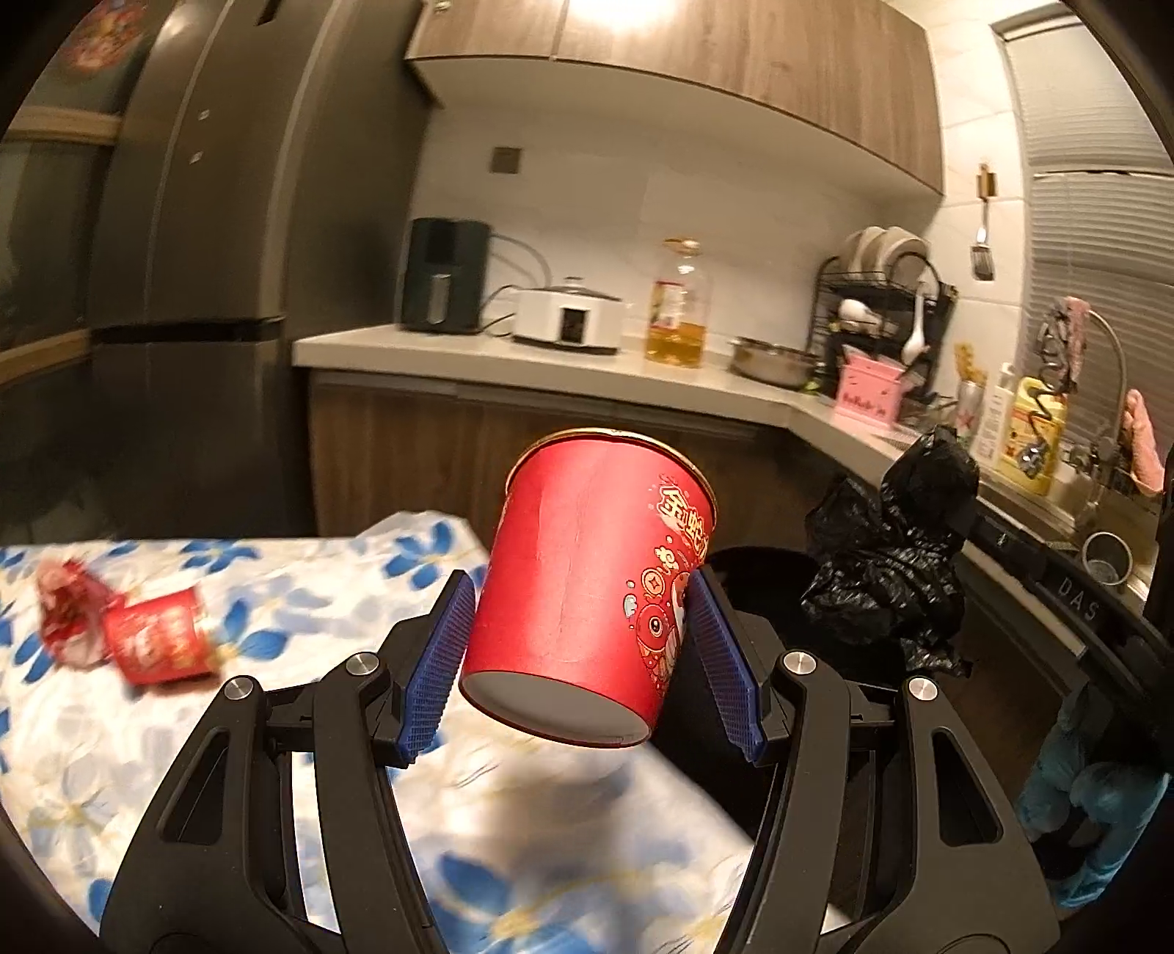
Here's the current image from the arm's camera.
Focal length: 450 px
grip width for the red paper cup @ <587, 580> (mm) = 53
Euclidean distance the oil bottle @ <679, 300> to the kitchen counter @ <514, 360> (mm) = 518
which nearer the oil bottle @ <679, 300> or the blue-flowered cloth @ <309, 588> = blue-flowered cloth
